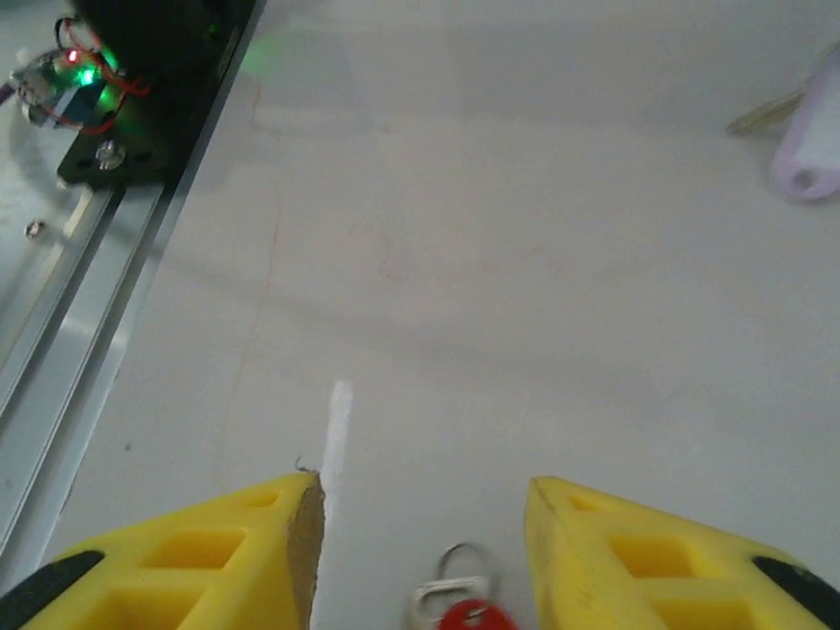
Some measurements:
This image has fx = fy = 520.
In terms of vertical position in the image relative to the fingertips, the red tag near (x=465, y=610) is further down.
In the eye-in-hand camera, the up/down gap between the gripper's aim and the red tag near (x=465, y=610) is 5.5 centimetres down.
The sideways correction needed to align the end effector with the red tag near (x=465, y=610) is 1.1 centimetres to the right.
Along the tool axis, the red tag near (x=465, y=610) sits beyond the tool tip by 1.5 centimetres.
